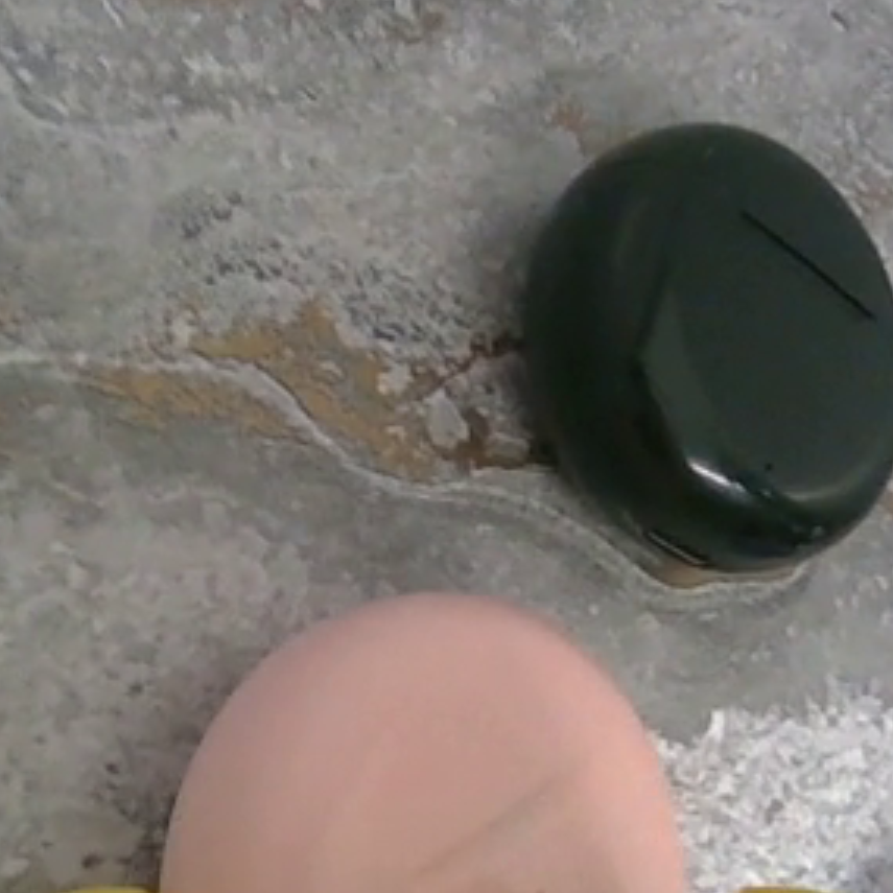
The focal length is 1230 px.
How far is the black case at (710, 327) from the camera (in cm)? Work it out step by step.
Actual size ≈ 4.7 cm
Opposite edges: (666, 130), (764, 567)
Size in the image = √((764 - 666)² + (567 - 130)²) = 448 px
Distance = focal length · actual size / size in the image = 1230 · 4.7 / 448 = 12.9 cm
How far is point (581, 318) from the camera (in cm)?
12.0
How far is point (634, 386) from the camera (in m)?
0.119
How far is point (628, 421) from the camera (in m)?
0.121
